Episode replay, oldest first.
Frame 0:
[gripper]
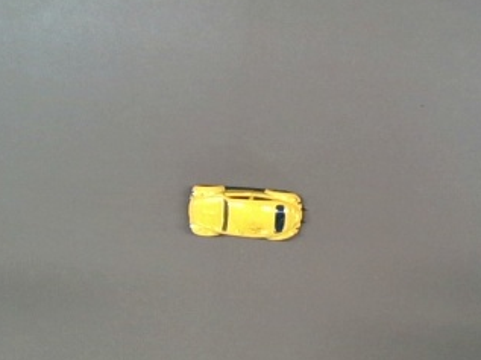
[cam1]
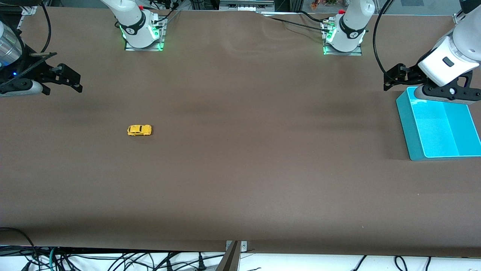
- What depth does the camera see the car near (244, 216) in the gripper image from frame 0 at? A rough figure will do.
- approx. 533 mm
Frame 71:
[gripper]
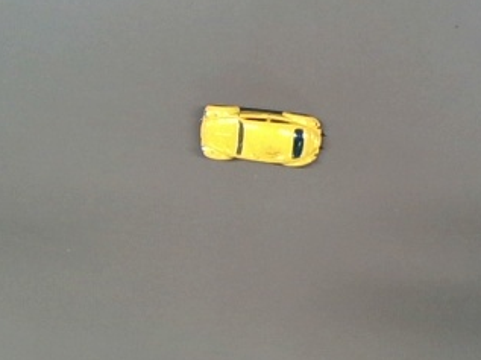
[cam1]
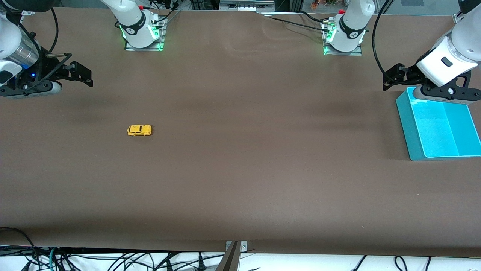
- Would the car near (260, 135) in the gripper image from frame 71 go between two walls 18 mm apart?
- no
